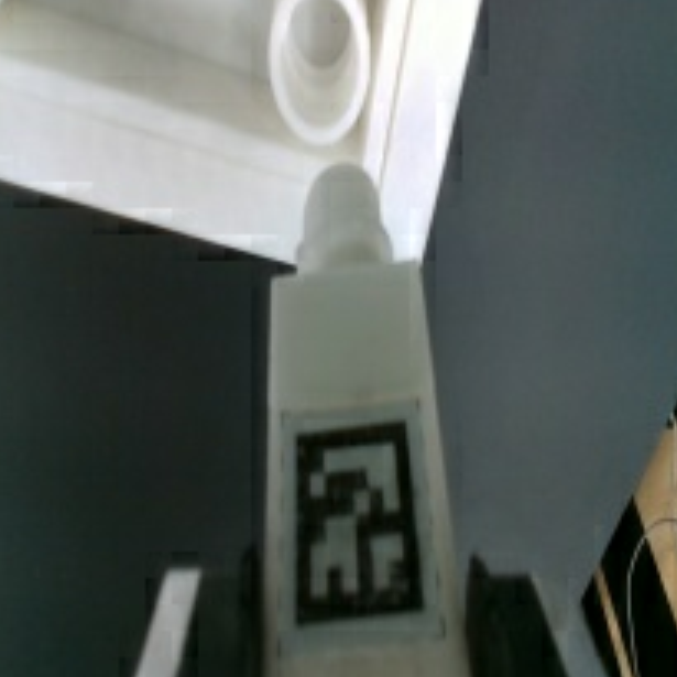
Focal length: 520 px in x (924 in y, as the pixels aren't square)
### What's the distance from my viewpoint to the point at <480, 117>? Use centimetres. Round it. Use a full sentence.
The distance between the camera and the point at <480, 117> comes out to 21 cm.

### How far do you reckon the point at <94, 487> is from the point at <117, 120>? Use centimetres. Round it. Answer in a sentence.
A straight line from the point at <94, 487> to the point at <117, 120> would be 15 cm long.

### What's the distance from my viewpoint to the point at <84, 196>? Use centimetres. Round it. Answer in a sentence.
The z-distance from the camera to the point at <84, 196> is 19 cm.

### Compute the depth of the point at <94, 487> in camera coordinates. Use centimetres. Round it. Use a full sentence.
The distance between the camera and the point at <94, 487> comes out to 28 cm.

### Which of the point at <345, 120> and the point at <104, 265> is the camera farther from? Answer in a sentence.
Of the point at <345, 120> and the point at <104, 265>, the more distant from the viewpoint is the point at <104, 265>.

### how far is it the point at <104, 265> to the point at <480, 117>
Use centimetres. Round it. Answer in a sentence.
The actual distance between the point at <104, 265> and the point at <480, 117> is close to 17 cm.

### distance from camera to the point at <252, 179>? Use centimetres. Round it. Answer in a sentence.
The z-distance from the camera to the point at <252, 179> is 19 cm.

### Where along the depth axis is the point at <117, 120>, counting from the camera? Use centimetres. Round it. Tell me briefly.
The point at <117, 120> sits 18 cm from the camera.

